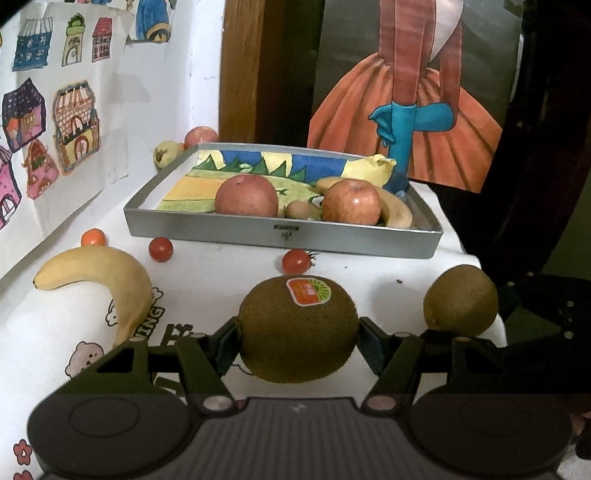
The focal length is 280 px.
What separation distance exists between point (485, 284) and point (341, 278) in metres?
0.135

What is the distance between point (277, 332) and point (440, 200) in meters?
0.878

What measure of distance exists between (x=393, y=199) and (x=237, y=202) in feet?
0.629

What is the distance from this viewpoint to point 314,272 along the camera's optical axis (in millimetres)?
266

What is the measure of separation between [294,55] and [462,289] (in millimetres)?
709

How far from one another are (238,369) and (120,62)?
0.409m

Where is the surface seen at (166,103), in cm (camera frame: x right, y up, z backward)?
(-23.7, 25.6, -43.1)

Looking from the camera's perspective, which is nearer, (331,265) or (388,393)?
(388,393)

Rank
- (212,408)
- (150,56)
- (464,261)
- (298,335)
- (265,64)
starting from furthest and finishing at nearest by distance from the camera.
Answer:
(265,64)
(150,56)
(464,261)
(298,335)
(212,408)

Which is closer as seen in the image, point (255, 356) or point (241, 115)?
point (255, 356)

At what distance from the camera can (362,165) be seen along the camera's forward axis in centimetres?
47.8

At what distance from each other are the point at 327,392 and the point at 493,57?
0.934 m

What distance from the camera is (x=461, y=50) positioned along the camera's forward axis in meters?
0.544

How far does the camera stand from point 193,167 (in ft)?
1.492

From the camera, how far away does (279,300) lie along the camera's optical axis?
0.406ft

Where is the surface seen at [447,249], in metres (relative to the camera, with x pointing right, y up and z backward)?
(0.196, -0.010, -0.320)

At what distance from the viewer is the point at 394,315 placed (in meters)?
0.229

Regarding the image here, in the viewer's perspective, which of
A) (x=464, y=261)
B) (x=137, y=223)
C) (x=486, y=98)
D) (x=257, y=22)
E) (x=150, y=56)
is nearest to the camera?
(x=137, y=223)

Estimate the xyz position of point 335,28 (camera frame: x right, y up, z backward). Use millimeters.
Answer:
(102, 556, -567)

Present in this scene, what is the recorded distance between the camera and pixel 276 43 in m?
0.552

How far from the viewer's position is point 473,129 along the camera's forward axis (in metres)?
0.673

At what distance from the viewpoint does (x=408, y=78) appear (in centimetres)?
62.5

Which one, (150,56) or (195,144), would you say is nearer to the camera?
(150,56)
